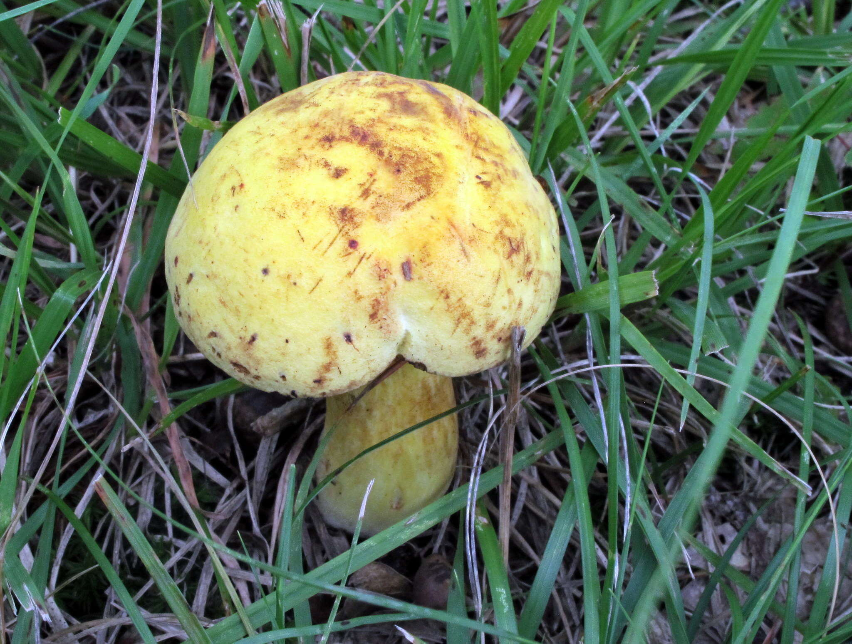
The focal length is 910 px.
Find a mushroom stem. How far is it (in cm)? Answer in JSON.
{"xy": [395, 460], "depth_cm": 24.8}
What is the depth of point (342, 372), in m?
0.203
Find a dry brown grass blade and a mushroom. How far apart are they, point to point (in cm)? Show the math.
Dry brown grass blade: at (509, 440), depth: about 23.3 cm
Mushroom: at (366, 269), depth: about 19.6 cm
Difference in the image plane: about 5.4 cm
Depth difference = 23.3 - 19.6 = 3.7 cm
Total distance = sqrt(difference in the image plane^2 + depth difference^2) = sqrt(5.4^2 + 3.7^2) = 6.5 cm
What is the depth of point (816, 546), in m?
0.269
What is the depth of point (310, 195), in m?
0.196
